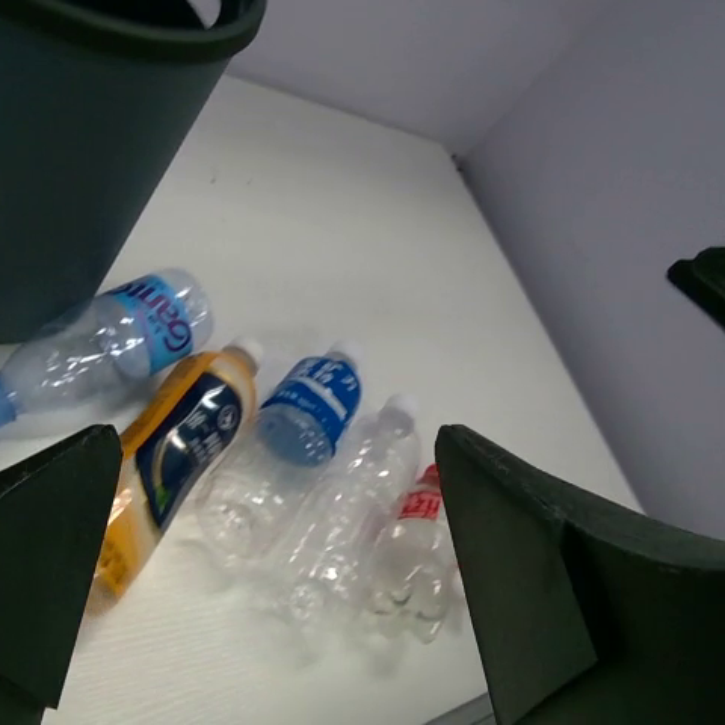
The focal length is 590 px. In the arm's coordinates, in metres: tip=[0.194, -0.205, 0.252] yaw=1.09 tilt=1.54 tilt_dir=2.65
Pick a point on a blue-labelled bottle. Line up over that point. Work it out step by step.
Blue-labelled bottle: pixel (148, 323)
Going straight down, the gripper lands at: (65, 640)
Offset right in the picture ≈ -0.002 m
Offset up in the picture ≈ 0.177 m
Picture right, in the arm's axes = (cos(yaw), sin(yaw)) = (cos(1.09), sin(1.09)) = (0.462, 0.887)
Picture up, in the arm's axes = (-sin(yaw), cos(yaw)) = (-0.887, 0.462)
Move = offset right * picture right + offset up * picture up = -0.002 * (0.462, 0.887) + 0.177 * (-0.887, 0.462) = (-0.158, 0.080) m
Goal = tip + move = (0.194, -0.205) + (-0.158, 0.080) = (0.036, -0.125) m
Distance to move = sqrt((-0.158)^2 + 0.080^2) = 0.177 m
Lined up to begin with (within 0.02 m)? 0.177 >= 0.02, so no
